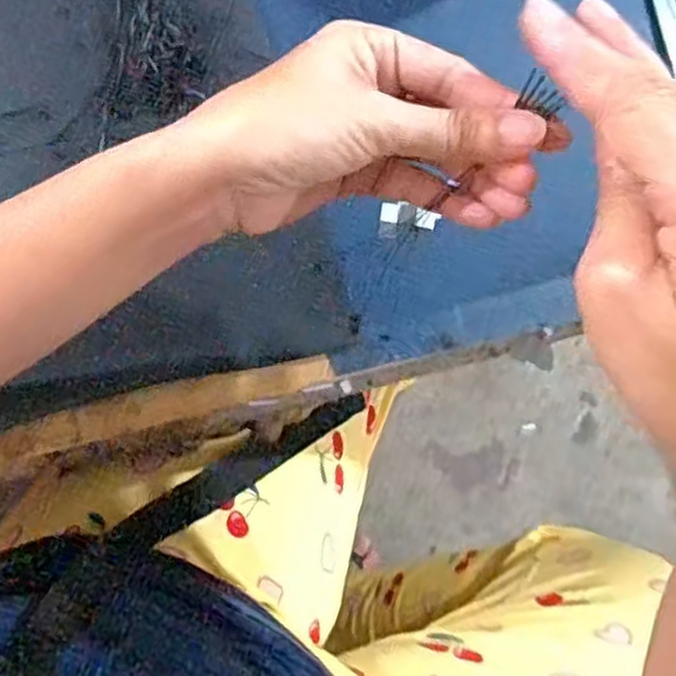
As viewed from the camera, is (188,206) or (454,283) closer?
(188,206)

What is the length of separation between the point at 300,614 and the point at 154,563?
98 mm

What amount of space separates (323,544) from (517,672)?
0.538 feet

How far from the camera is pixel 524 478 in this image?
121.4 cm

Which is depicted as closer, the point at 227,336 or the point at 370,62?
the point at 370,62

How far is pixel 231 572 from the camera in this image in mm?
455

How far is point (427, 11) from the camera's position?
16.98 inches

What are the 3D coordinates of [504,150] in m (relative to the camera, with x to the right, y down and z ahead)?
(0.056, -0.066, 0.254)

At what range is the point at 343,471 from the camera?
1.707 ft

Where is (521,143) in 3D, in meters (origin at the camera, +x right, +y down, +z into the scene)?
(0.061, -0.068, 0.252)

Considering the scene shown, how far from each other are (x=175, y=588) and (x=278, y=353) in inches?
5.77

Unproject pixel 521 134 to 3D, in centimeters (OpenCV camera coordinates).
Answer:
(6.1, -7.1, 25.1)

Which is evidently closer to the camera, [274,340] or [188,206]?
[188,206]

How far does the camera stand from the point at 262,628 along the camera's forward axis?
0.442 m

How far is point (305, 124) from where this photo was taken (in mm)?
240

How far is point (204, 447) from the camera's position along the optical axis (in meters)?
0.451

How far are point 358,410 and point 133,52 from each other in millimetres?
288

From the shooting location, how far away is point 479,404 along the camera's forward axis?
3.961ft

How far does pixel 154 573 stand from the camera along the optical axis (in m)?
0.431

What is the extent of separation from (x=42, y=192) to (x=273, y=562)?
0.295m

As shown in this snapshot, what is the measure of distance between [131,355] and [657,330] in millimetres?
254
